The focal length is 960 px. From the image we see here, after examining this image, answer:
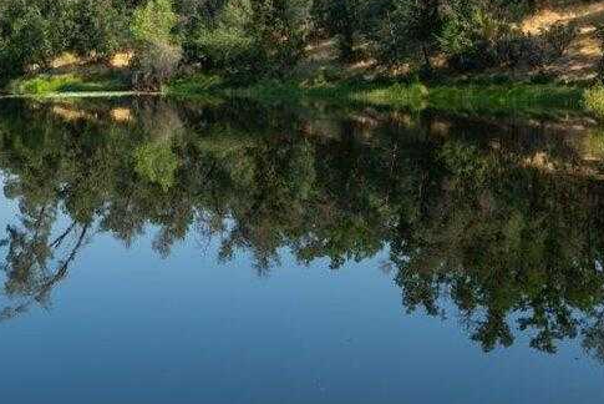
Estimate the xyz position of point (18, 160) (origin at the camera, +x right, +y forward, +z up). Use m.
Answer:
(-10.63, 35.65, 1.57)

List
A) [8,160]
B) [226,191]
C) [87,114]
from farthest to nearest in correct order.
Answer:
[87,114] → [8,160] → [226,191]

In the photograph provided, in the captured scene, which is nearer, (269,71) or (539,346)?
(539,346)

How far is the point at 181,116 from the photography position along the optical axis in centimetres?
5327

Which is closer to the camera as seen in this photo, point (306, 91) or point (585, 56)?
point (585, 56)

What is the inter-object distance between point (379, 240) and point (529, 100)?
128 feet

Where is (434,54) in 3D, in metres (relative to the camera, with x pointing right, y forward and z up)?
(9.08, 66.31, 10.21)

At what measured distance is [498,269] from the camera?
57.1 feet

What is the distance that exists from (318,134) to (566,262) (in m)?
25.2

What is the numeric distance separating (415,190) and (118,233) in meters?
8.44

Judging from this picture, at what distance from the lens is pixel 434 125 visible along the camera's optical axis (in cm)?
4651

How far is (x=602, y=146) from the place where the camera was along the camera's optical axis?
119ft

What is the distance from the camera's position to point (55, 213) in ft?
79.9

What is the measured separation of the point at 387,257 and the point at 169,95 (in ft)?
187

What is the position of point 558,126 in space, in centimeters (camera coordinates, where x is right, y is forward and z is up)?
(1186, 4508, 354)

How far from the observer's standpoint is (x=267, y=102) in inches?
2542

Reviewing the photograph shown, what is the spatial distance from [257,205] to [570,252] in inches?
356

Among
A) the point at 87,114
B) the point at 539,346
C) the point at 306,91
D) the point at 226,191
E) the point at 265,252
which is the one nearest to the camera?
the point at 539,346

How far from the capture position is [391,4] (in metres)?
65.7

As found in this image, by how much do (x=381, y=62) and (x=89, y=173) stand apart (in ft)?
134

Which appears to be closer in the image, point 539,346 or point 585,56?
point 539,346

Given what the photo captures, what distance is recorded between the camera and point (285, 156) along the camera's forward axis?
34.1m

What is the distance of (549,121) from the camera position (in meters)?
47.9
